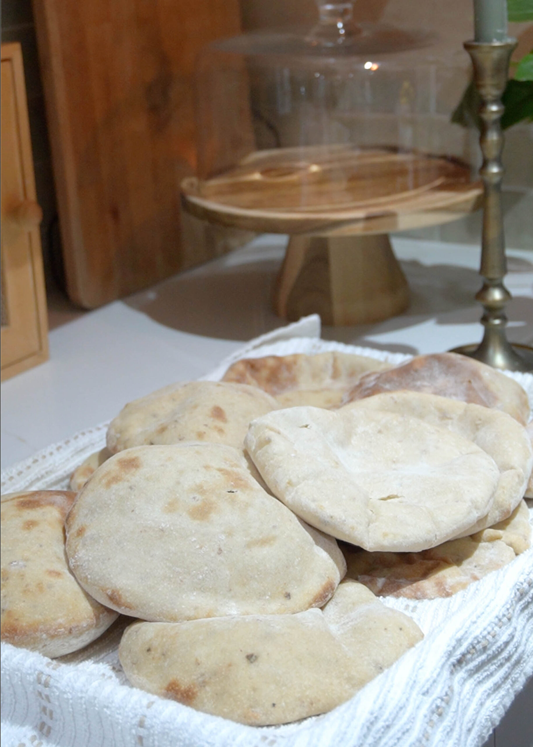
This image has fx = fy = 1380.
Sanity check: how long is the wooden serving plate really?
My estimate is 0.262 m.
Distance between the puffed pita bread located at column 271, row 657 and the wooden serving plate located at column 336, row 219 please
About 0.546 m apart.
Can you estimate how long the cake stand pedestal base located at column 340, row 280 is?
That's around 0.120 m.
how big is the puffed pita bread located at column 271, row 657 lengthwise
around 0.156 m
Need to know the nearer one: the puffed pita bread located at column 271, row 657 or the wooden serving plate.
It looks like the puffed pita bread is nearer.
